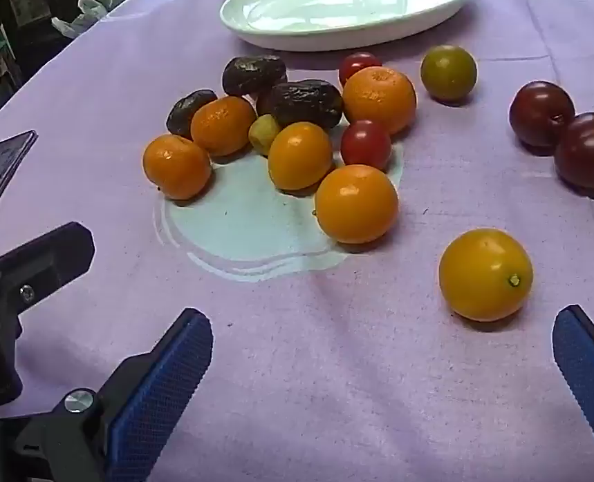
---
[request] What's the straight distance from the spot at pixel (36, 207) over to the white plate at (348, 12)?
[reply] 34.4 cm
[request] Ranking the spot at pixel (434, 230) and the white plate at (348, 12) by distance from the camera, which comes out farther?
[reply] the white plate at (348, 12)
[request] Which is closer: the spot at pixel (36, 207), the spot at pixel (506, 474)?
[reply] the spot at pixel (506, 474)
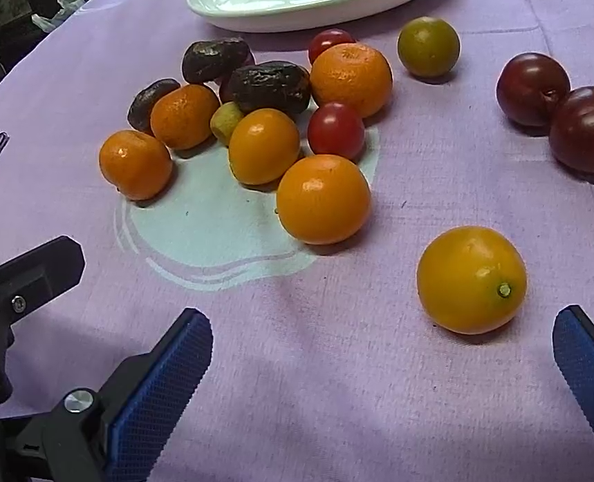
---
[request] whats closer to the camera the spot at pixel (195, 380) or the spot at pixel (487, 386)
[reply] the spot at pixel (195, 380)
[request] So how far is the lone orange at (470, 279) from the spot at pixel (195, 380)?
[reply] 8.6 cm
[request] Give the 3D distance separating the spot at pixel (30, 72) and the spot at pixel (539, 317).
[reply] 59.7 cm
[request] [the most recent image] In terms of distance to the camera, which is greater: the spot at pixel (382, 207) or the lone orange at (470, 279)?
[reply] the spot at pixel (382, 207)
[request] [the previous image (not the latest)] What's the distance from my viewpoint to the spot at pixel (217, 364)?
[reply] 18.7 cm
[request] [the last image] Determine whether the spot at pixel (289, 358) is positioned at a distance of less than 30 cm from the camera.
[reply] yep
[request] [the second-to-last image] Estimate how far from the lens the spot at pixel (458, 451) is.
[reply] 13.7 cm
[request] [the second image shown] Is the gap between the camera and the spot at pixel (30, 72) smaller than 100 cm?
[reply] yep
